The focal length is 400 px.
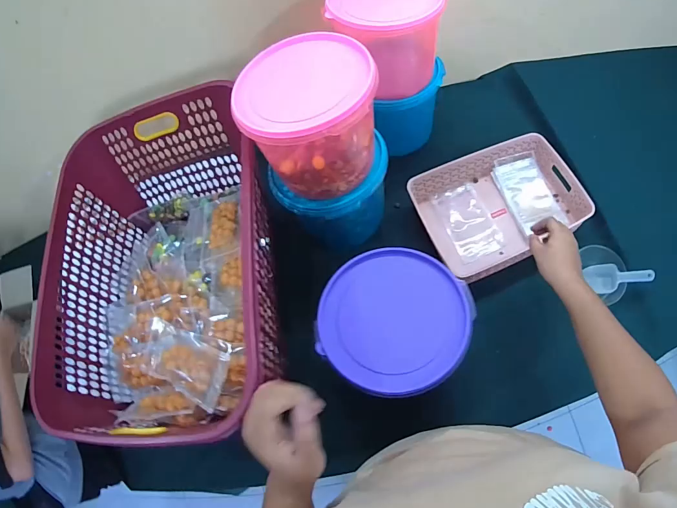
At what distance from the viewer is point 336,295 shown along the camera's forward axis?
21.67 inches

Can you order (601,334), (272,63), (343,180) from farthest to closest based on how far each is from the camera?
(343,180) → (272,63) → (601,334)

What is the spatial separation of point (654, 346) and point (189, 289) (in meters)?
0.966

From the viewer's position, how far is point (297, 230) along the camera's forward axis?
76.8 centimetres

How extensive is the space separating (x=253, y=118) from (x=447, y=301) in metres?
0.369

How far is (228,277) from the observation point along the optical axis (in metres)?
0.659

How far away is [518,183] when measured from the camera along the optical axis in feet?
2.526

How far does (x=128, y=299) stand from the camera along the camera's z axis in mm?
736

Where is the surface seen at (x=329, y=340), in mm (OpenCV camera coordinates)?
(-14, 117, 529)

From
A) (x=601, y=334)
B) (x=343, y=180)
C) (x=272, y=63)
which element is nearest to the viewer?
(x=601, y=334)

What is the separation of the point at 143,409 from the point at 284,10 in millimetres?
776

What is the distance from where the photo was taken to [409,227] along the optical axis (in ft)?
2.520

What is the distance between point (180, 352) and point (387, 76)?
1.979 feet

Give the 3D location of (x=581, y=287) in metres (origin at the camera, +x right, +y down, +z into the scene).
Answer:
(0.325, 0.053, 0.465)

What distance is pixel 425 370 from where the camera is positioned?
49.9cm

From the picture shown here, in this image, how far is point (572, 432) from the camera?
3.926 ft

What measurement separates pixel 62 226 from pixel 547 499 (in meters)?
0.810

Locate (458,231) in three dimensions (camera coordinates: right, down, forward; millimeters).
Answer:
(240, -44, 767)

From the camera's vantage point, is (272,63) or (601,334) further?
(272,63)

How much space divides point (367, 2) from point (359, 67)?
6.94 inches

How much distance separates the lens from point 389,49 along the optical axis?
63.3 centimetres
